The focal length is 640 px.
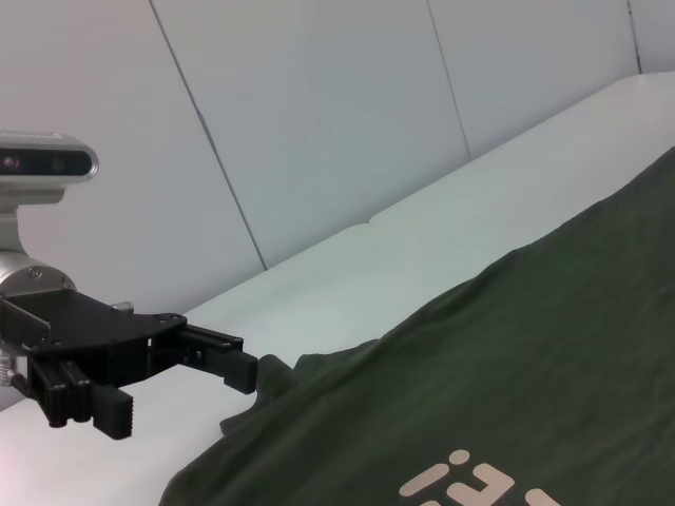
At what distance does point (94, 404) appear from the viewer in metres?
0.308

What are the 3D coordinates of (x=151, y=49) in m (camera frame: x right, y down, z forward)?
(-0.236, -0.256, 0.792)

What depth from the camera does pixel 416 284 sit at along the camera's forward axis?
67.4 cm

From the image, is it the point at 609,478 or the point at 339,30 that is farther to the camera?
the point at 339,30

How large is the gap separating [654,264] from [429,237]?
0.290 m

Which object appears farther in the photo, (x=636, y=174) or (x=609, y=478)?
(x=636, y=174)

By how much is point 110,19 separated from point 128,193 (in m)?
0.207

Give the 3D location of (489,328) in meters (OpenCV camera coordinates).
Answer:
(0.122, 0.060, 0.533)

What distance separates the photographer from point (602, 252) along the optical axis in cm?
58.9

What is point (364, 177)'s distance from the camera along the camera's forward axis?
96.8 cm

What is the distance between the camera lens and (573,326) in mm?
495

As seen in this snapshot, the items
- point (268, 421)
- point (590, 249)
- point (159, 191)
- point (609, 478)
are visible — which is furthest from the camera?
point (159, 191)

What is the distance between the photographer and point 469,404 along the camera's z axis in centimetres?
44.5

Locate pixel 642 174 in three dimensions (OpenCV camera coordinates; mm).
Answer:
(331, -91, 713)

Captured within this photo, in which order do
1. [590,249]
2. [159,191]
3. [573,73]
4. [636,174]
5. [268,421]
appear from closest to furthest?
[268,421]
[590,249]
[636,174]
[159,191]
[573,73]

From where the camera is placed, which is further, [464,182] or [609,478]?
[464,182]

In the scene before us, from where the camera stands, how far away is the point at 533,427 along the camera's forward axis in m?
0.406

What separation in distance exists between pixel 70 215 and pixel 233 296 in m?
0.222

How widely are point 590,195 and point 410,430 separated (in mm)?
408

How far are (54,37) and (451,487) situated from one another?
66.2 centimetres

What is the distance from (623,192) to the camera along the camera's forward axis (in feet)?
2.271

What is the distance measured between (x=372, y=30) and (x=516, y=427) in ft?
2.231

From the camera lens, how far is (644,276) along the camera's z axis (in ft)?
1.724
